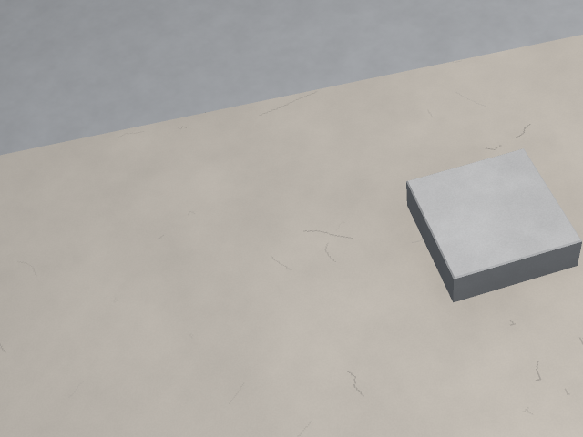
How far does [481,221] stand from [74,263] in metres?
0.24

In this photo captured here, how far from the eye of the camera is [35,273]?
0.53 meters

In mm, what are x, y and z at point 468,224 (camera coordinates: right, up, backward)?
(97, -3, -483)

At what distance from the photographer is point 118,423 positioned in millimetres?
457

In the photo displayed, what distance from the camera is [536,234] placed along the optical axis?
472 millimetres

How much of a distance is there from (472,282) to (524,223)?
4.5 cm

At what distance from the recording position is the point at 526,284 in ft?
1.57

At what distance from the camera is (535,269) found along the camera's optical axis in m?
0.47

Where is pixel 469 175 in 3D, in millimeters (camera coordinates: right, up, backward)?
(102, 25, -506)

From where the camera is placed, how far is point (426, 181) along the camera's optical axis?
507 millimetres

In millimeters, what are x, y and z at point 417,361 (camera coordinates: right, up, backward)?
(65, -74, -457)

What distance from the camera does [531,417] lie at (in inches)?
16.90

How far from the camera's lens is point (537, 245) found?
46.7 centimetres

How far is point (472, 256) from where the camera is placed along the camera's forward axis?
0.47 m

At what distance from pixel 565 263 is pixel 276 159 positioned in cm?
19.1

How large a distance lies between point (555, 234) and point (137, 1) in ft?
4.67

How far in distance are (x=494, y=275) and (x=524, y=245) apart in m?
0.02

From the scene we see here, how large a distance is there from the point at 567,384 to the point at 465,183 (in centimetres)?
12.7
